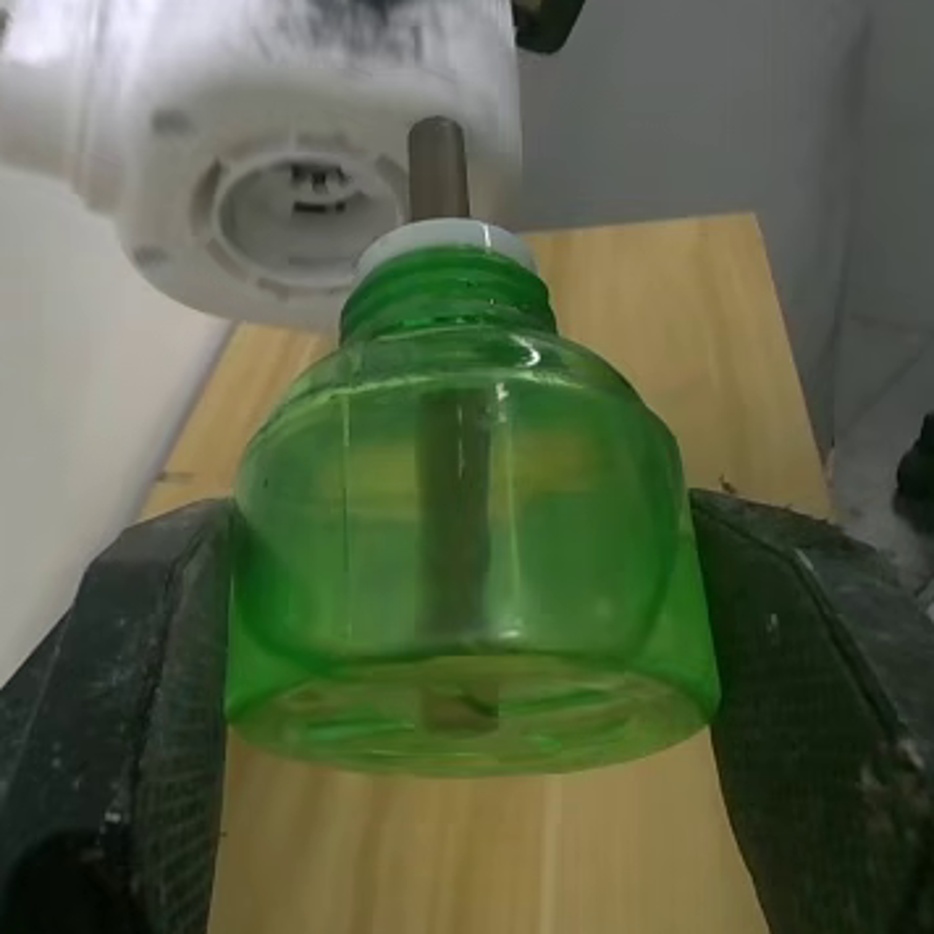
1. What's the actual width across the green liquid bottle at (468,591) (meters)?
0.041 m.
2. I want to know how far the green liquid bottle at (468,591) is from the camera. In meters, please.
0.081 m.
